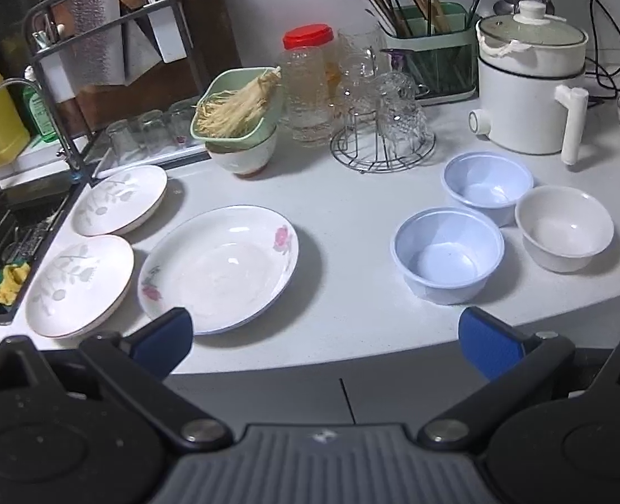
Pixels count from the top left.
From the camera's viewpoint, the farther of point x=188, y=5 and the white bowl at x=564, y=227 is point x=188, y=5.
Point x=53, y=60 and point x=455, y=335 differ in depth, and the closer of them is point x=455, y=335.
In camera coordinates, point x=368, y=212 has a depth of 21.2 inches.
